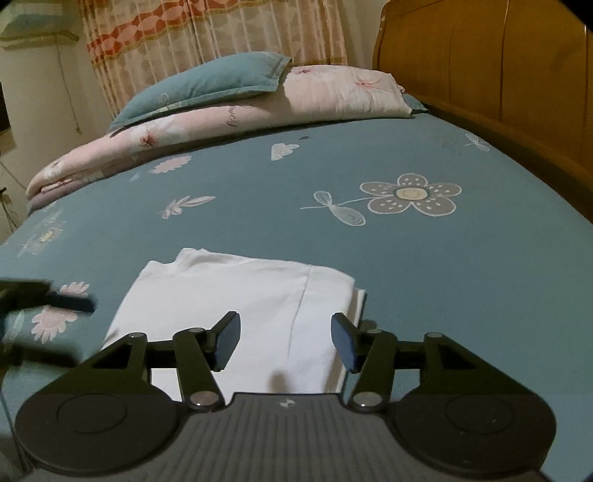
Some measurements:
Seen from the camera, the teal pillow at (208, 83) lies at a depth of 30.6 inches.
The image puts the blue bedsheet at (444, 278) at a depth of 9.6 inches.
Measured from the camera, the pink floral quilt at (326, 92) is 31.0 inches away.
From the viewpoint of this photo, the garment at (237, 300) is 10.0 inches away.
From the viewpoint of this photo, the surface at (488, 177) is 15.2 inches away.
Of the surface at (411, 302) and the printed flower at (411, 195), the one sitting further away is the printed flower at (411, 195).
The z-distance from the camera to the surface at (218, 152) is 30.9 inches.
